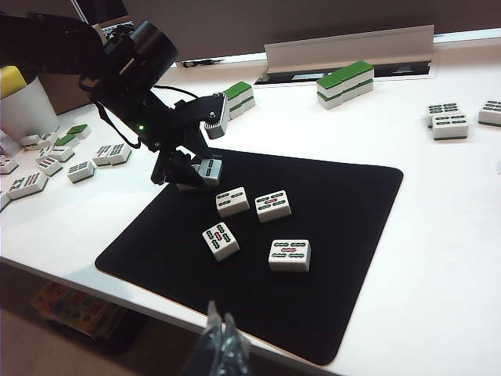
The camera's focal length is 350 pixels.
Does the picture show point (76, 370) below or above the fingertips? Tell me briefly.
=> In the picture, point (76, 370) is below the fingertips.
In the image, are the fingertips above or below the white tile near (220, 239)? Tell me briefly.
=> The fingertips appear below the white tile near (220, 239) in the image.
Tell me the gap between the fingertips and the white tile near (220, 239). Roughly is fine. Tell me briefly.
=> Around 36cm, I'd say.
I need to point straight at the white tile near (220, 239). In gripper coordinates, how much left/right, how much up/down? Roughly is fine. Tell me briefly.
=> Shift 4cm left and 21cm down.
